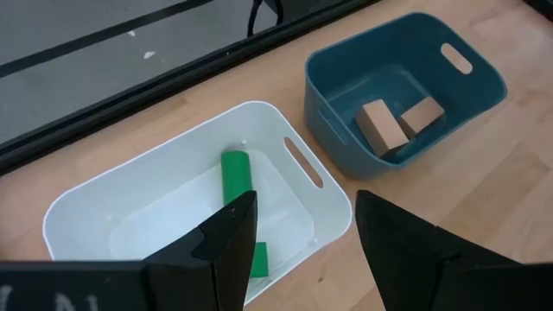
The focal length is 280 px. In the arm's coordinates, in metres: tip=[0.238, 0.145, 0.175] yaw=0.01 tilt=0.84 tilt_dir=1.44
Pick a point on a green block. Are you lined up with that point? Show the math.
Green block: at (260, 266)
Where the gripper would land, going straight down: (263, 261)
Error right in the image ≈ -0.002 m
Error up in the image ≈ -0.004 m
Image right, in the arm's axes = (cos(yaw), sin(yaw)) = (cos(0.01), sin(0.01)) = (1.000, 0.010)
Image up, in the arm's axes = (-sin(yaw), cos(yaw)) = (-0.010, 1.000)
Move = error right × image right + error up × image up = -0.002 × (1.000, 0.010) + (-0.004) × (-0.010, 1.000) = (-0.002, -0.004) m
Target = tip + move = (0.238, 0.145) + (-0.002, -0.004) = (0.236, 0.141) m
Distance to move = √((-0.002)² + (-0.004)²) = 0.004 m
Lined up (within 0.02 m)? 0.004 < 0.02, so yes
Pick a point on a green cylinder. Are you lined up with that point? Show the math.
Green cylinder: at (235, 158)
Where the gripper would land, going straight down: (263, 261)
Error right in the image ≈ -0.031 m
Error up in the image ≈ 0.100 m
Image right, in the arm's axes = (cos(yaw), sin(yaw)) = (cos(0.01), sin(0.01)) = (1.000, 0.010)
Image up, in the arm's axes = (-sin(yaw), cos(yaw)) = (-0.010, 1.000)
Move = error right × image right + error up × image up = -0.031 × (1.000, 0.010) + 0.100 × (-0.010, 1.000) = (-0.032, 0.100) m
Target = tip + move = (0.238, 0.145) + (-0.032, 0.100) = (0.206, 0.245) m
Distance to move = √((-0.032)² + 0.100²) = 0.105 m
Lined up (within 0.02 m)? 0.105 ≥ 0.02, so no
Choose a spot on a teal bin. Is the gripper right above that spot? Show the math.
Teal bin: at (386, 65)
Where the gripper would land, going straight down: (263, 261)
Error right in the image ≈ 0.165 m
Error up in the image ≈ 0.261 m
Image right, in the arm's axes = (cos(yaw), sin(yaw)) = (cos(0.01), sin(0.01)) = (1.000, 0.010)
Image up, in the arm's axes = (-sin(yaw), cos(yaw)) = (-0.010, 1.000)
Move = error right × image right + error up × image up = 0.165 × (1.000, 0.010) + 0.261 × (-0.010, 1.000) = (0.162, 0.263) m
Target = tip + move = (0.238, 0.145) + (0.162, 0.263) = (0.400, 0.408) m
Distance to move = √(0.162² + 0.263²) = 0.309 m
Lined up (within 0.02 m)? 0.309 ≥ 0.02, so no
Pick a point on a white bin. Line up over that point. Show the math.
White bin: at (125, 212)
Where the gripper would land, going straight down: (263, 261)
Error right in the image ≈ -0.132 m
Error up in the image ≈ 0.043 m
Image right, in the arm's axes = (cos(yaw), sin(yaw)) = (cos(0.01), sin(0.01)) = (1.000, 0.010)
Image up, in the arm's axes = (-sin(yaw), cos(yaw)) = (-0.010, 1.000)
Move = error right × image right + error up × image up = -0.132 × (1.000, 0.010) + 0.043 × (-0.010, 1.000) = (-0.132, 0.042) m
Target = tip + move = (0.238, 0.145) + (-0.132, 0.042) = (0.106, 0.187) m
Distance to move = √((-0.132)² + 0.042²) = 0.139 m
Lined up before moving (within 0.02 m)? 0.139 ≥ 0.02, so no
